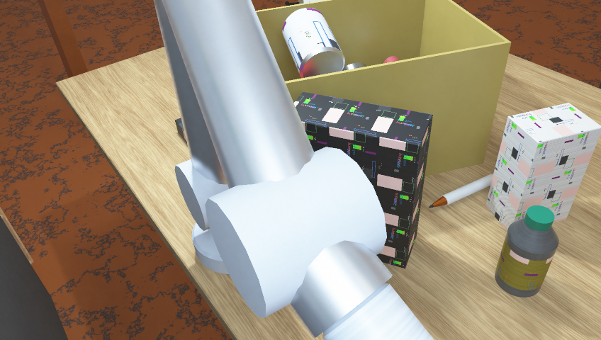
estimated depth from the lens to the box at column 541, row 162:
0.63m.
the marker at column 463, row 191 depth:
0.76m.
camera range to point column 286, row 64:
0.91m.
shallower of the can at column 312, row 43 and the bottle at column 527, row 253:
The bottle.
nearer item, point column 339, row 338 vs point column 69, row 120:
Point column 339, row 338.
